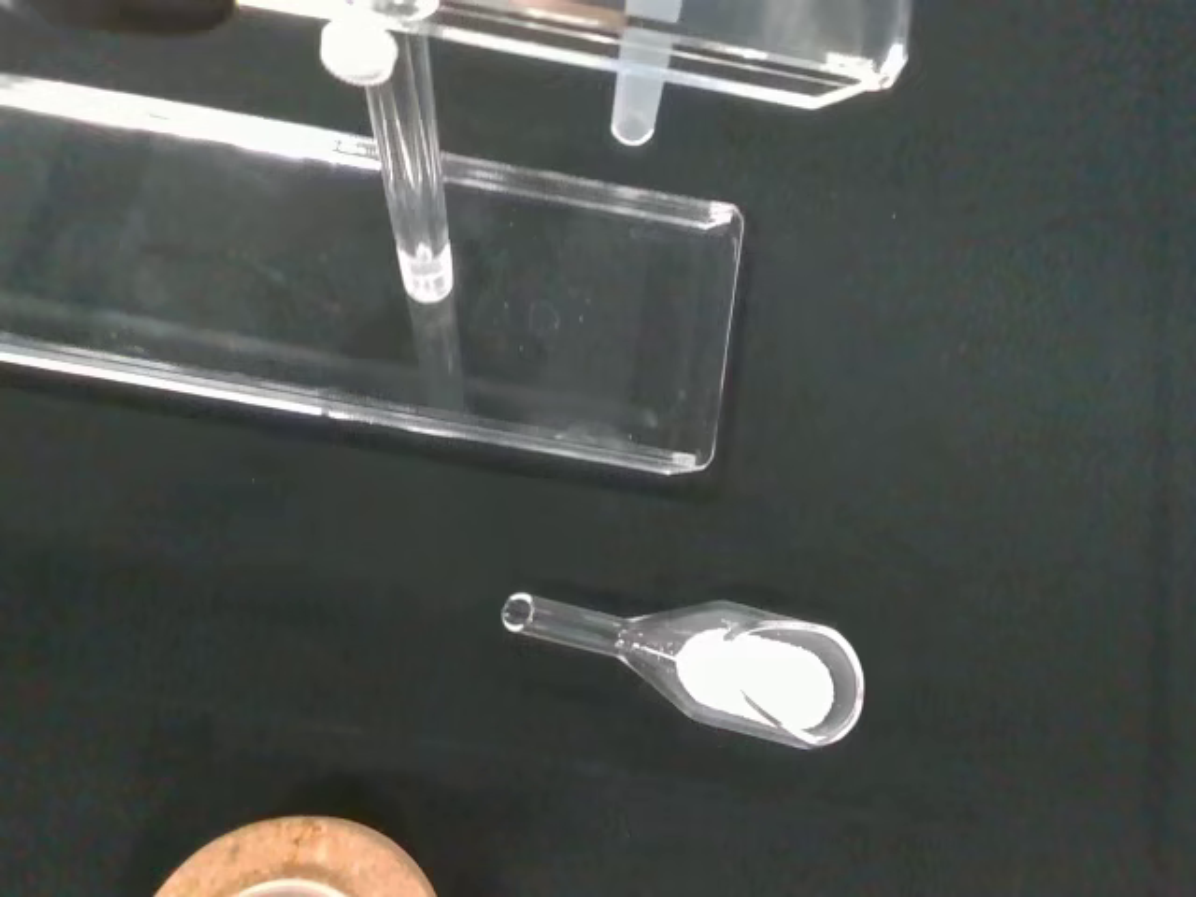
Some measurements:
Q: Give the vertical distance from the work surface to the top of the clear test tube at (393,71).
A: about 159 millimetres
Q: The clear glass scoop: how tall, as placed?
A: about 20 millimetres
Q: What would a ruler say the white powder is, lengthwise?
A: about 46 millimetres
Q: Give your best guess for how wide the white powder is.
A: about 23 millimetres
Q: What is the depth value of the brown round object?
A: about 290 millimetres
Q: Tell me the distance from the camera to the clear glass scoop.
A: about 331 millimetres
